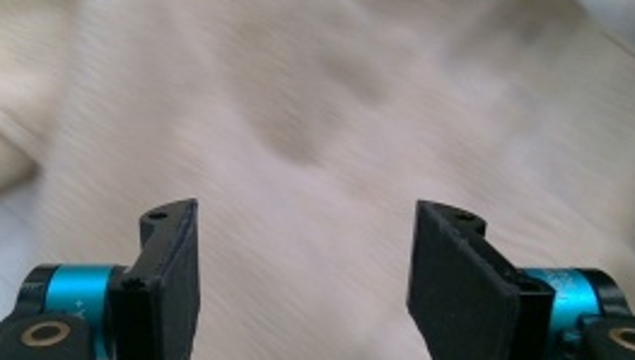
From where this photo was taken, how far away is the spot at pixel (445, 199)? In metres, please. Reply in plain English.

Seen from the camera, the spot at pixel (445, 199) lies at a depth of 0.222 m.

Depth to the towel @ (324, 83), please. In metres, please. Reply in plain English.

The camera is separated from the towel @ (324, 83) by 0.253 m.

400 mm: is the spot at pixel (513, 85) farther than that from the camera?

No

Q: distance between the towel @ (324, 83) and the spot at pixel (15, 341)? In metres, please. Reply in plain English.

The segment joining the towel @ (324, 83) and the spot at pixel (15, 341) has a length of 0.208 m.

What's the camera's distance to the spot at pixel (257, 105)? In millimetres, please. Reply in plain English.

Relative to the camera, the spot at pixel (257, 105) sits at a depth of 232 mm.

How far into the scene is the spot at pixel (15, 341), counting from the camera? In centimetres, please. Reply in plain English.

Seen from the camera, the spot at pixel (15, 341) lies at a depth of 6.0 cm.

